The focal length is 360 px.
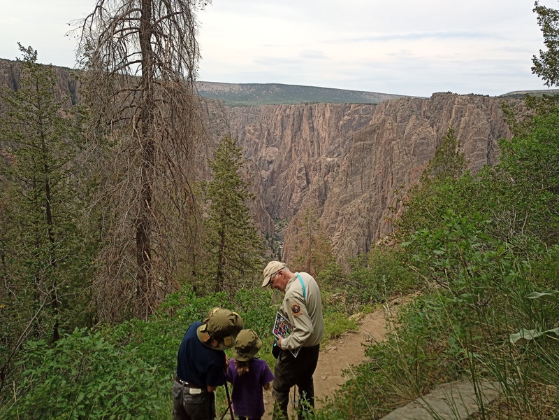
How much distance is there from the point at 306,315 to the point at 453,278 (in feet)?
5.63

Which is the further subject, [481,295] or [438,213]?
[438,213]

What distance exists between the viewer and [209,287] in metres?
15.9

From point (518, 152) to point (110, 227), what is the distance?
8.02 m

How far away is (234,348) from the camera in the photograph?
3094mm

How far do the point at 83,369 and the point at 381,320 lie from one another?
648cm

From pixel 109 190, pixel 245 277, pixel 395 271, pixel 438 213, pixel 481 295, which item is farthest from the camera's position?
pixel 245 277

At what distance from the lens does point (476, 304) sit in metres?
2.87

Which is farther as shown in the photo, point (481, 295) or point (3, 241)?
point (3, 241)

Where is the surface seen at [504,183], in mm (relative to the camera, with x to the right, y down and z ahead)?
(5002, -583, 7965)

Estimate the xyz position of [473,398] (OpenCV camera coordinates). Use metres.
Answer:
(1.19, 1.15, 2.19)

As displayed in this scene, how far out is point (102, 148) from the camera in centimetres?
511

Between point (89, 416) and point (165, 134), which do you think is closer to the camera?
point (89, 416)

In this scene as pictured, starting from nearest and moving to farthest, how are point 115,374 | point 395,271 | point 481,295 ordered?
point 481,295
point 115,374
point 395,271

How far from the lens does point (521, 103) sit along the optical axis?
61312 mm

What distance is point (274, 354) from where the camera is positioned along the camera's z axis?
11.0 ft

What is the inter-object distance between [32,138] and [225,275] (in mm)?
8991

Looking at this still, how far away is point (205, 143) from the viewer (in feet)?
18.4

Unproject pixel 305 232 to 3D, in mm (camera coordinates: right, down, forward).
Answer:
(2392, 2009, 32656)

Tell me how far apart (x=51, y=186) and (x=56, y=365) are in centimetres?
1094

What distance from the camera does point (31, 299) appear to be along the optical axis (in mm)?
10789

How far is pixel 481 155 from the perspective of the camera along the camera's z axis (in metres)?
65.8

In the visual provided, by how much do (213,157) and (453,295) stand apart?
4.07 m
